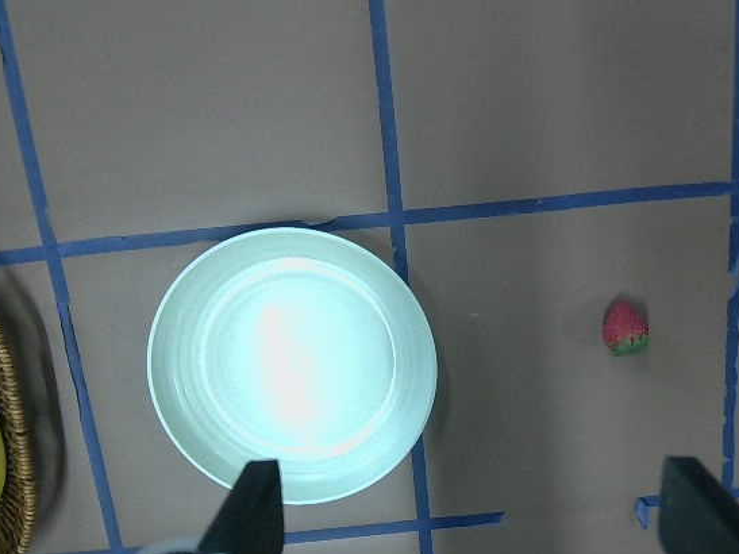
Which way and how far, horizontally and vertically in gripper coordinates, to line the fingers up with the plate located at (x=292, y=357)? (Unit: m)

0.113 to the left; 0.047 down

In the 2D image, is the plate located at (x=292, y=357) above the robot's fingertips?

yes

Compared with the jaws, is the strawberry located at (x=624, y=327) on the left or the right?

right

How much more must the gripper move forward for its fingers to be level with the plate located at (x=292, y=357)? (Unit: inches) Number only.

11.4

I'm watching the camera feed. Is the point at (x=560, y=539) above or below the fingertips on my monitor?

below

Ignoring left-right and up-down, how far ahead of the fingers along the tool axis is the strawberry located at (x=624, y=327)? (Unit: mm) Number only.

286

